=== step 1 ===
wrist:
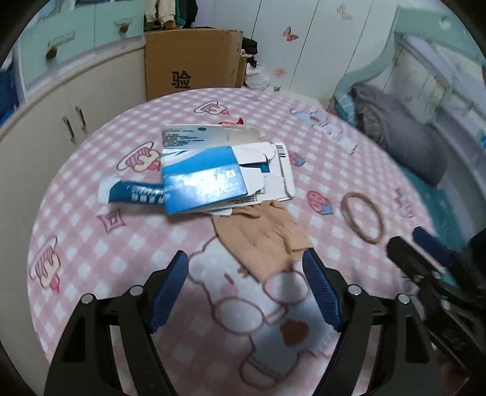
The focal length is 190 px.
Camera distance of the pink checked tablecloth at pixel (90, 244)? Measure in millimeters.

113

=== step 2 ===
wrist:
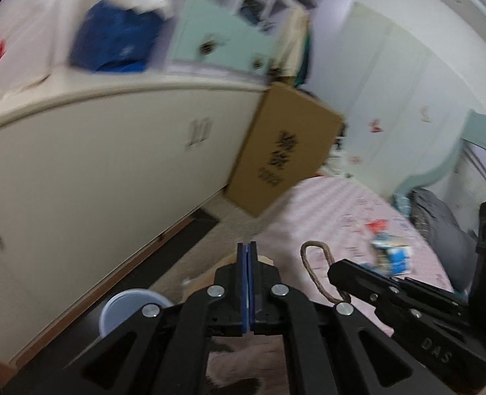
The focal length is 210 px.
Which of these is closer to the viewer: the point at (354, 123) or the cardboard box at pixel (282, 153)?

cardboard box at pixel (282, 153)

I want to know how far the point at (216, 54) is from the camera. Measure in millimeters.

671

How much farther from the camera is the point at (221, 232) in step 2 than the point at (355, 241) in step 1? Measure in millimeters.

1038

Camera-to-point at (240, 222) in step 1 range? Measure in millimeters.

148

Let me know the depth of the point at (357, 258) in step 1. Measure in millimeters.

146

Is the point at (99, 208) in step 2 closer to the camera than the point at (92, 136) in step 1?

no

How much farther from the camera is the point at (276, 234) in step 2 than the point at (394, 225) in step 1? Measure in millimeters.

115

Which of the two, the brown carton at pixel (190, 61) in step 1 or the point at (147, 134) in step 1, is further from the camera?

brown carton at pixel (190, 61) in step 1

